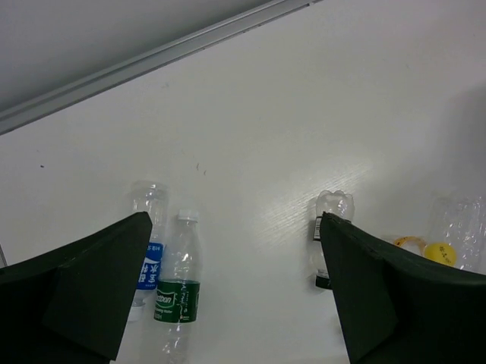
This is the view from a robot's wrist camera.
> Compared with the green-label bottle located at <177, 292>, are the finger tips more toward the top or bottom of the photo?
top
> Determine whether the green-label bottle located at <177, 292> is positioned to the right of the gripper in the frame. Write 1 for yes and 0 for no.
0
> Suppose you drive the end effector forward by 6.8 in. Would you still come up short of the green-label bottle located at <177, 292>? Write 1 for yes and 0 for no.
0
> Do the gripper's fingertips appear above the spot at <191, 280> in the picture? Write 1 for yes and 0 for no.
1
